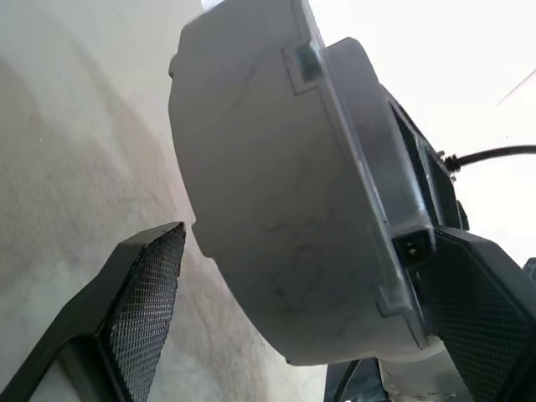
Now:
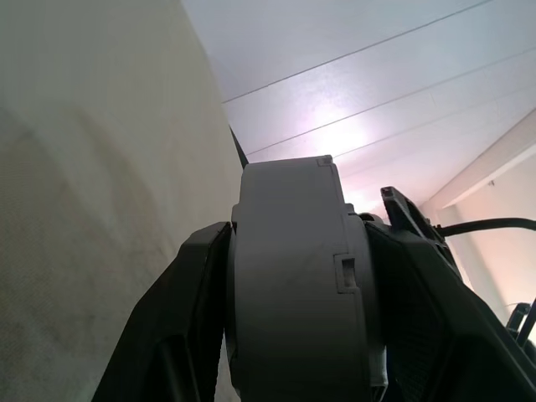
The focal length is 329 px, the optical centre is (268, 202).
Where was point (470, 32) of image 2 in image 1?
out of view
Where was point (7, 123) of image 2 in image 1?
out of view
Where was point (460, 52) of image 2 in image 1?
out of view
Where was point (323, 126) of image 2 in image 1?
hidden
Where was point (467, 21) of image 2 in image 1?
out of view
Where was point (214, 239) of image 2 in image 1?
on the gripper
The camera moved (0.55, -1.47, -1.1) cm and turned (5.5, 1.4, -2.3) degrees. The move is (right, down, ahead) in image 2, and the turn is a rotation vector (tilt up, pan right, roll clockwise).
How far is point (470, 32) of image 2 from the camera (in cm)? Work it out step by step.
Match in image 1: out of view, so can't triangulate
Depth ~ 82.1 cm
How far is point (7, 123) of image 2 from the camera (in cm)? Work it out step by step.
Match in image 1: out of view, so can't triangulate
Depth ~ 10.8 cm
